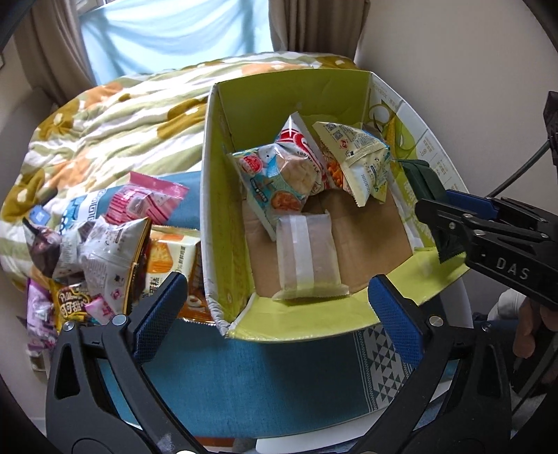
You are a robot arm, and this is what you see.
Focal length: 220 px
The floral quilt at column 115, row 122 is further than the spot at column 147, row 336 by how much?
57.5cm.

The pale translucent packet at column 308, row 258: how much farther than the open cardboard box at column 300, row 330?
8.5cm.

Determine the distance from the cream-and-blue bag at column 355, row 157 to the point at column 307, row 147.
5.6cm.

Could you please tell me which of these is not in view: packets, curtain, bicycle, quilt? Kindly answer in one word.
Bicycle

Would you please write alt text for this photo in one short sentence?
A robotic gripper reaches over an open box holding a few packets, with more snack bags beside it.

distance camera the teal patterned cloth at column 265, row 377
18.6cm.

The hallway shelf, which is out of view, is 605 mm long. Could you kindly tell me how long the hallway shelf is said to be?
605 mm long

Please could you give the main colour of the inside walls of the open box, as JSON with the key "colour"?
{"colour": "yellow"}

